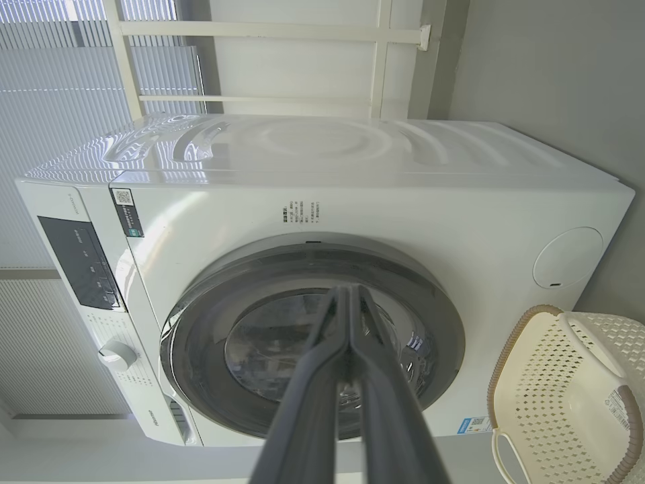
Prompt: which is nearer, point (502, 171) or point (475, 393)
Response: point (502, 171)

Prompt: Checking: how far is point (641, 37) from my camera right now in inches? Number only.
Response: 15

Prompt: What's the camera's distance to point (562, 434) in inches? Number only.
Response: 19

